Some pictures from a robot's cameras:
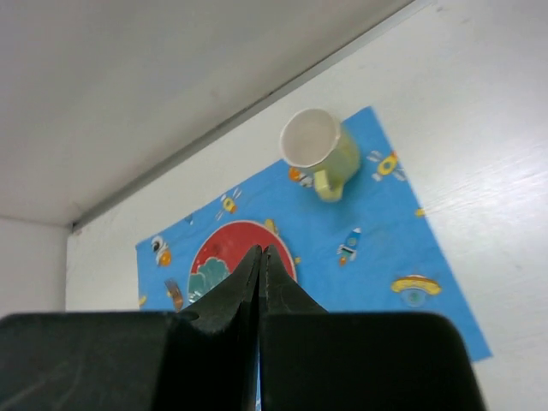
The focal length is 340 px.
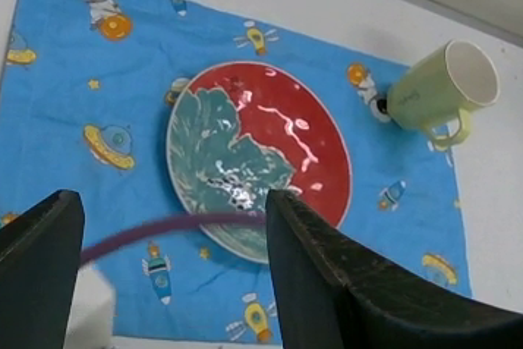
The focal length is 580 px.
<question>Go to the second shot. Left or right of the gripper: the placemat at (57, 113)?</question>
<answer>Left, that's it.</answer>
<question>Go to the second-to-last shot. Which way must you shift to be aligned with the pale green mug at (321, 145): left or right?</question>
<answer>Right, as far as I can tell.</answer>
